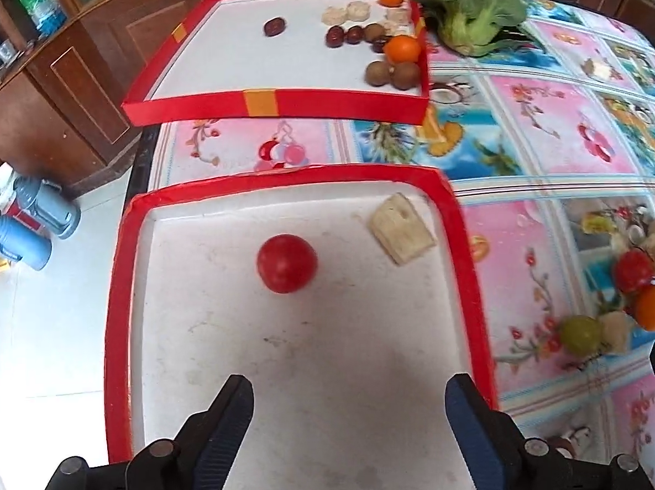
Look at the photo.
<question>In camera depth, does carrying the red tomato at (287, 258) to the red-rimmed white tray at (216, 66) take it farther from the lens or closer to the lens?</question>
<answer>farther</answer>
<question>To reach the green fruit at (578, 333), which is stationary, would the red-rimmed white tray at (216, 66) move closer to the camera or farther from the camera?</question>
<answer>closer</answer>
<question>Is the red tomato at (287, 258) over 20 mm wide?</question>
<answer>yep</answer>
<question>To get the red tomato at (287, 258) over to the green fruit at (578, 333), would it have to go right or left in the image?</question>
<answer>right</answer>
